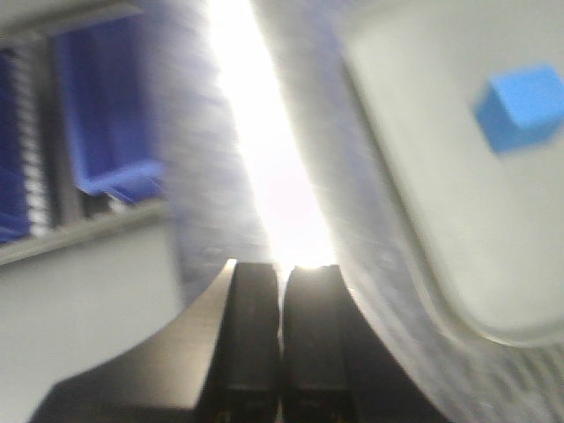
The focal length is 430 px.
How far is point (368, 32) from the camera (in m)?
0.32
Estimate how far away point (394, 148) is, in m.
0.28
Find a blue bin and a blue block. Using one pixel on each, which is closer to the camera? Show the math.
Blue bin: pixel (116, 163), depth ≈ 89.8 cm
Blue block: pixel (520, 114), depth ≈ 23.8 cm
Comparison: 23.8 < 89.8
Closer to the camera: blue block
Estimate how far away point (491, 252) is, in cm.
24.7
